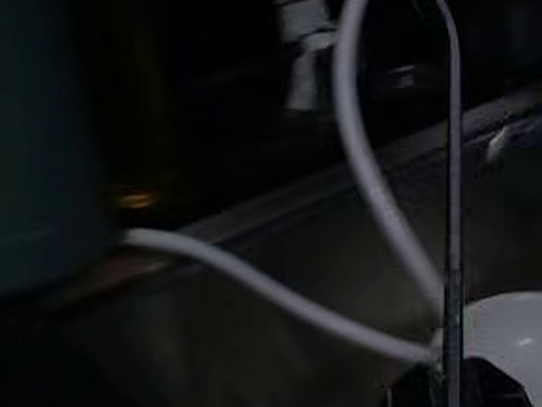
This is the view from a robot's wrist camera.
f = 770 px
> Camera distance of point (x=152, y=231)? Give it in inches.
The distance between the lens and point (x=152, y=231) is 18.2 in.
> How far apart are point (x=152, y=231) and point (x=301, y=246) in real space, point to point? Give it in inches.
Going straight from point (x=152, y=231) to point (x=301, y=246) covers 4.0 in.
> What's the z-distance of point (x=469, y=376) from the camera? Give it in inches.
The photo places point (x=469, y=376) at a depth of 3.7 in.
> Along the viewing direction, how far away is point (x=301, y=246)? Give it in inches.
The range from the camera to point (x=301, y=246) is 20.1 in.
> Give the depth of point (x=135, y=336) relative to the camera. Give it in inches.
Point (x=135, y=336) appears at a camera distance of 17.3 in.
